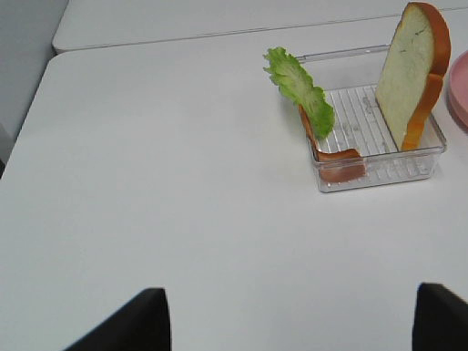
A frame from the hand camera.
<question>How far does the TCP still need to travel forward to reach the level of the bread slice?</question>
<answer>35.9 cm</answer>
<question>Is the tool tip left of the bread slice? True or false?</question>
<answer>true</answer>
<question>quick one: wrist camera frame, up or down for the fingers to point at the bread slice</question>
<answer>up</answer>
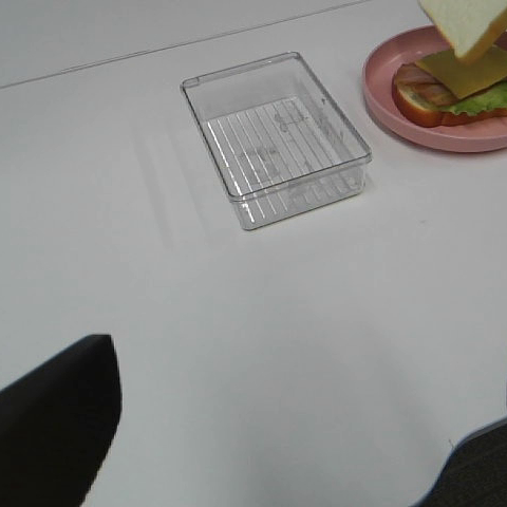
<question>How far does the TCP still need to travel forward to reach the level of the bread slice @ (470, 23)?</question>
<answer>40.5 cm</answer>
<question>Is the tool tip left of the bread slice @ (470, 23)? True or false?</question>
<answer>true</answer>
<question>quick one: wrist camera frame, up or down for the fingers to point at the bread slice @ (470, 23)</question>
<answer>up</answer>
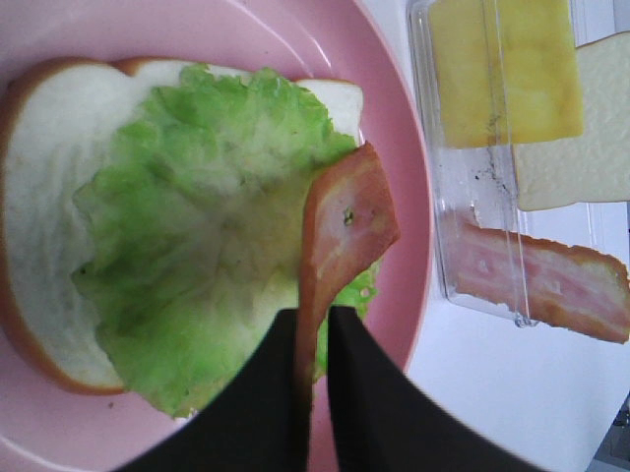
<question>How far does the TCP still need to travel forward to reach the level of the bacon strip @ (578, 292)?</question>
<answer>10.0 cm</answer>
<question>Is the tool tip left of the bacon strip @ (578, 292)? True or false?</question>
<answer>true</answer>
<question>quick one: wrist camera frame, up or down for the fingers to point at the bread slice @ (62, 110)</question>
<answer>up</answer>
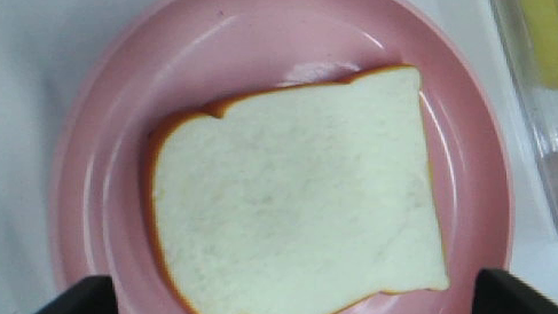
<question>How far does the TCP still need to travel forward to reach the level of the bread slice @ (289, 197)?</question>
<answer>11.6 cm</answer>
